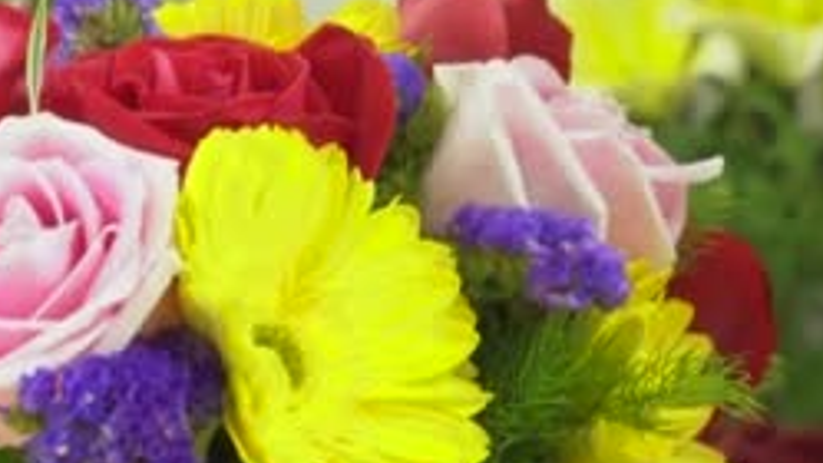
The straight-line distance between the purple flower bunch @ column 123, row 418 and the surface at column 507, row 256 is 4.0 inches.
The surface at column 718, row 117 lies at a distance from the surface at column 708, row 77 of about 0.8 inches.
Of the surface at column 507, row 256 and the surface at column 718, row 117, the one nearer the lens is the surface at column 507, row 256.
As for the surface at column 708, row 77 and the surface at column 14, row 256, the farther away is the surface at column 708, row 77.
Measured from the camera, the purple flower bunch @ column 123, row 418 is 35.7 inches away.
